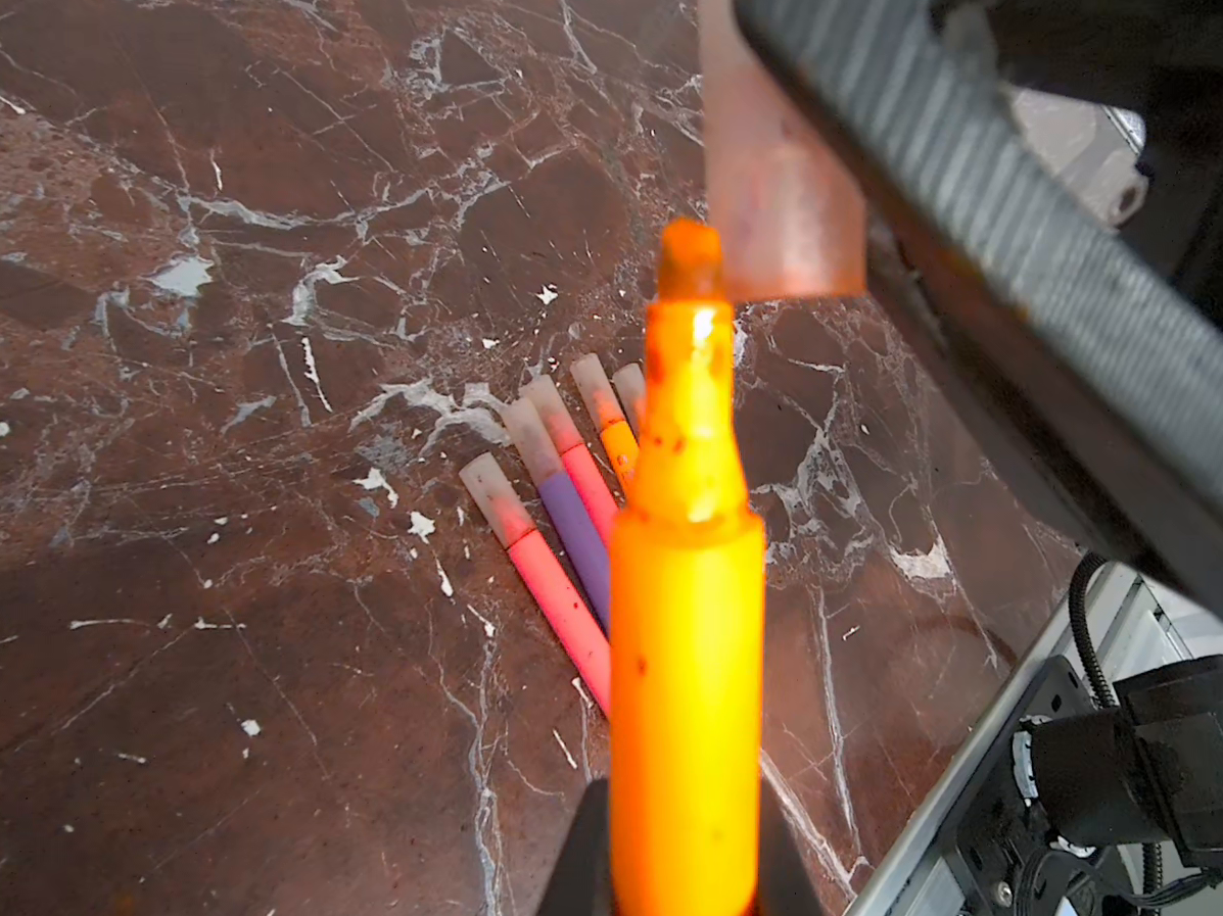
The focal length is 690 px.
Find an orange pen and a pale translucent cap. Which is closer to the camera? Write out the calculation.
Orange pen: at (685, 544), depth ≈ 5.9 cm
Pale translucent cap: at (487, 485), depth ≈ 28.0 cm
Comparison: 5.9 < 28.0
Closer: orange pen
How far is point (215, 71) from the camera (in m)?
0.308
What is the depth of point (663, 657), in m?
0.060
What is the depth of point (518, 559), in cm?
27.9
